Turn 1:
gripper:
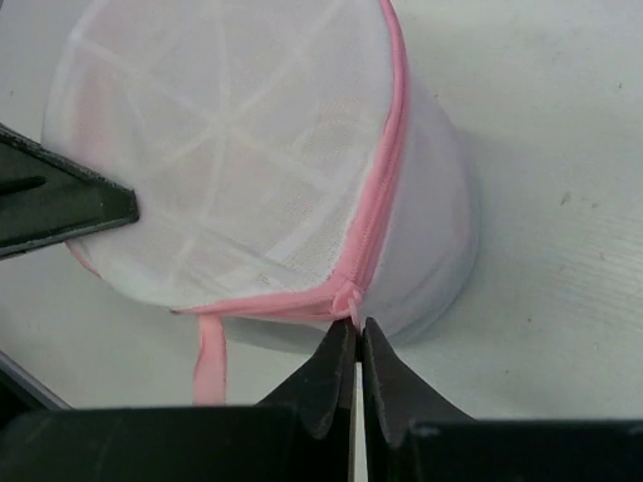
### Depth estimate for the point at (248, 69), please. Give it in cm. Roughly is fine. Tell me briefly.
It's 18cm away.

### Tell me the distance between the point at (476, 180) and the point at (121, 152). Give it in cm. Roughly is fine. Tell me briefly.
I'd say 18cm.

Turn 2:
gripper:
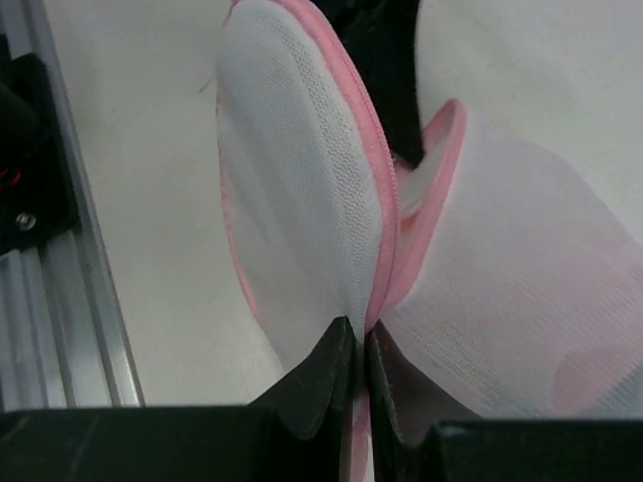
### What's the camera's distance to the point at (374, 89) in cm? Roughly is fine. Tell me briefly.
It's 27cm away.

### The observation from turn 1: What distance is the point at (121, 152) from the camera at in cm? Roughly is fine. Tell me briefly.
It's 21cm away.

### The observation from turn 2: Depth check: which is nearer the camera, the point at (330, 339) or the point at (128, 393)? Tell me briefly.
I'd say the point at (330, 339).

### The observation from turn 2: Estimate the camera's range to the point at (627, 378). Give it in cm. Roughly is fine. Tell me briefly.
About 26cm from the camera.

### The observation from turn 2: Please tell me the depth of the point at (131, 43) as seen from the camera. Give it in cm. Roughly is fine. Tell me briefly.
It's roughly 48cm from the lens.

